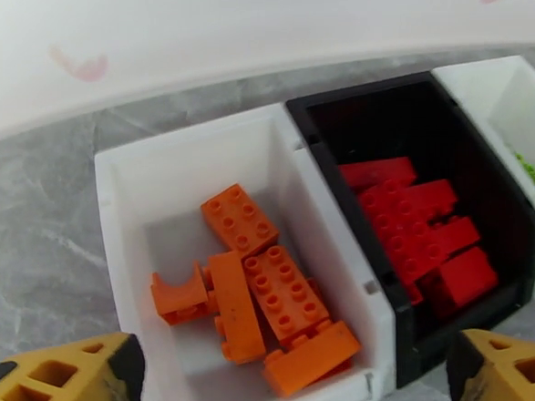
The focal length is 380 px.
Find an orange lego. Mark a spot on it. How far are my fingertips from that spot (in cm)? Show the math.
Where the fingertips would meet: pixel (307, 355), depth ~ 9.0 cm
Orange lego: pixel (231, 213), depth ~ 25.0 cm
Forward = object depth - fingertip depth = 25.0 - 9.0 = 16.0 cm
Right of the fingertips ~ -4.6 cm
Down from the fingertips ~ -1.9 cm
Total distance = sqrt(forward**2 + right**2 + down**2) = sqrt(16.0**2 + (-4.6)**2 + (-1.9)**2) = 16.8 cm
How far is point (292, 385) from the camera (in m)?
0.17
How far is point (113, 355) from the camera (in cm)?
7.4
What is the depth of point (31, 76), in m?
0.29
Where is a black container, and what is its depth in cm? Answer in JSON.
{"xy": [398, 117], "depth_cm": 28.1}
